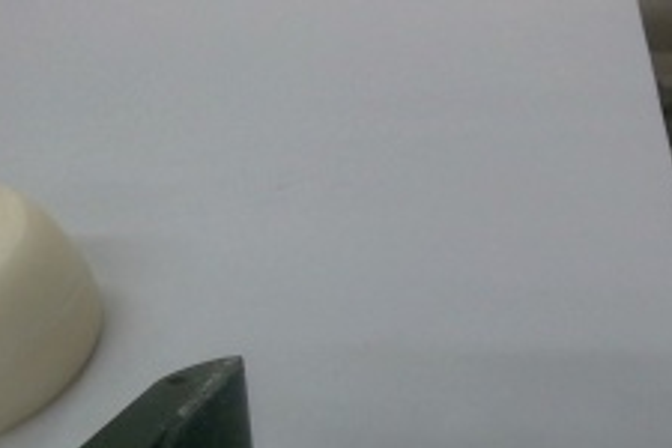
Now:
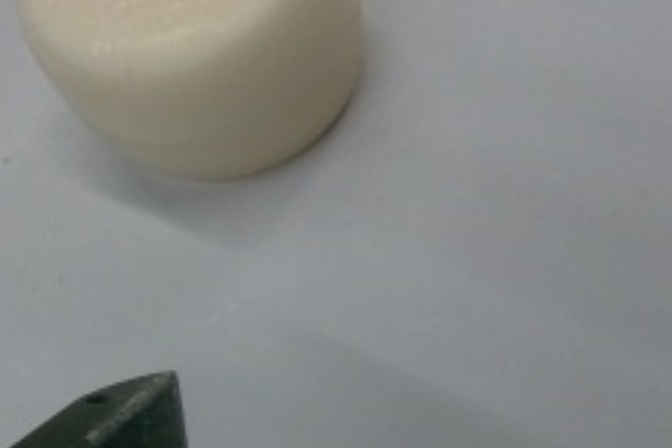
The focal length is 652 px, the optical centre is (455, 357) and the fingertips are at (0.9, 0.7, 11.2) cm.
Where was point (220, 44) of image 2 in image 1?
out of view
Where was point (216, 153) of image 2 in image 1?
out of view
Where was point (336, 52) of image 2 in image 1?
[64, 305]
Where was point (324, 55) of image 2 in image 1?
[50, 311]
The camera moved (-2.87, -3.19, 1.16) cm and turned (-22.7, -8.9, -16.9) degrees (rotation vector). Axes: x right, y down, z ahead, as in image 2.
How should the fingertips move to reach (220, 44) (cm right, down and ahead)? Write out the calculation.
Match in image 1: out of view, so can't triangulate
Depth by eye ≈ 11.5 cm
Right of the camera = (x − centre x) × depth / focal length = (220 − 455) × 11.5 / 652 = -4.1 cm
Down from the camera = (y − centre y) × depth / focal length = (44 − 357) × 11.5 / 652 = -5.5 cm
Offset = (right, down, depth) − fingertips = (-4.1, -5.5, 11.5) − (0.9, 0.7, 11.2) = (-5.0, -6.2, 0.3) cm
Between the fingers? no
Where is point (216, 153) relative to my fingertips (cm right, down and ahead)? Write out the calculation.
Match in image 1: out of view, so can't triangulate
Depth by eye ≈ 13.1 cm
Right of the camera = (x − centre x) × depth / focal length = (216 − 455) × 13.1 / 652 = -4.8 cm
Down from the camera = (y − centre y) × depth / focal length = (153 − 357) × 13.1 / 652 = -4.1 cm
Offset = (right, down, depth) − fingertips = (-4.8, -4.1, 13.1) − (0.9, 0.7, 11.2) = (-5.7, -4.8, 1.9) cm
Between the fingers? no
